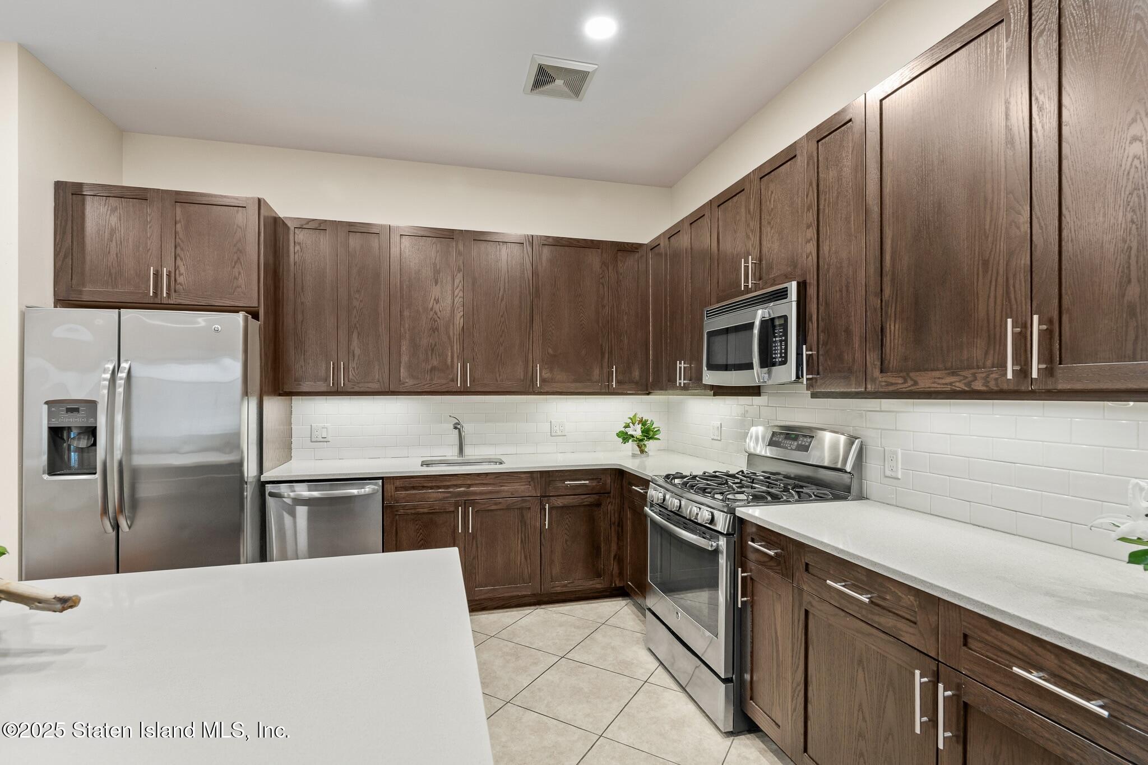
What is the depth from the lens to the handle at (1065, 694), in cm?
100.9
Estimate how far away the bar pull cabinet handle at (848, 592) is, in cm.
147.2
